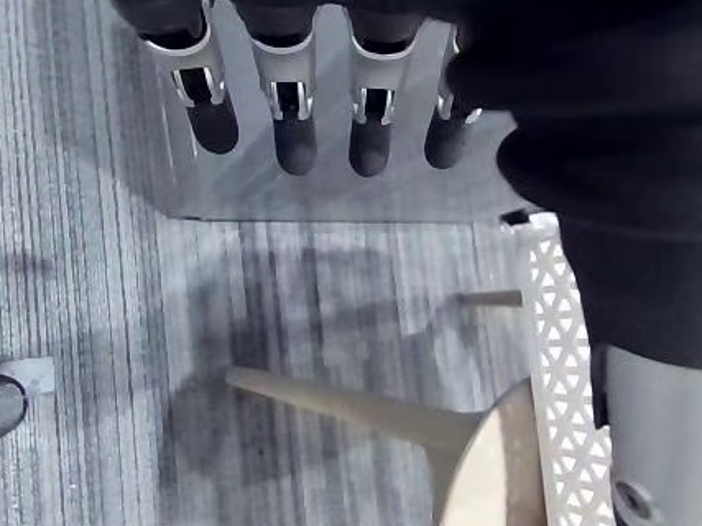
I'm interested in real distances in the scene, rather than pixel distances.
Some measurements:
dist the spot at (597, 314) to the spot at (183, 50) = 11.2cm
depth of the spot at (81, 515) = 54.4cm
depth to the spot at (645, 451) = 8.7cm
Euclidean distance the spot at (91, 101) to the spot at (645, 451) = 63.6cm
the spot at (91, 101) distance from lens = 57.7cm
